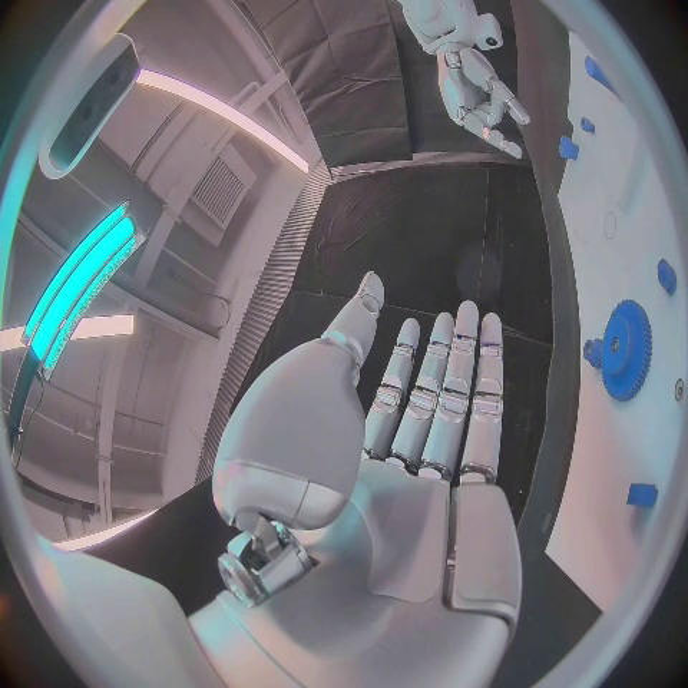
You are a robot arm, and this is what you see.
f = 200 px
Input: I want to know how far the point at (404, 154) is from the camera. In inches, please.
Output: 36.7 inches
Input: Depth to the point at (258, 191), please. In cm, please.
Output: 174.5 centimeters
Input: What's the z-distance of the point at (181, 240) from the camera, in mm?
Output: 1274 millimeters
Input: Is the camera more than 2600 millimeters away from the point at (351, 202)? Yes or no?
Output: no
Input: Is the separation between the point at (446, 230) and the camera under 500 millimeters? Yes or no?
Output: no
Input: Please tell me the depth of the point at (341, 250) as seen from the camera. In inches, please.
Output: 39.8 inches
